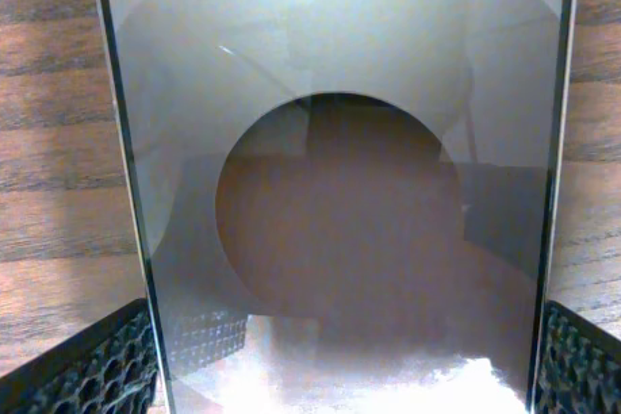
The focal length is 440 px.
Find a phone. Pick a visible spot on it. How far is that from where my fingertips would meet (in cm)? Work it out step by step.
Where the fingertips would meet: at (343, 326), depth: about 9.5 cm
Phone: at (340, 57), depth: about 7.9 cm
Ahead = object depth - fingertip depth = 7.9 - 9.5 = -1.6 cm
Right of the fingertips: about 0.0 cm
Down from the fingertips: about -5.4 cm
Total distance = sqrt(ahead^2 + right^2 + down^2) = sqrt((-1.6)^2 + 0.0^2 + (-5.4)^2) = 5.6 cm
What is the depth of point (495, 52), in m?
0.079
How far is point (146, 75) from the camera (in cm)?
8.0
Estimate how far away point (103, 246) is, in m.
0.093
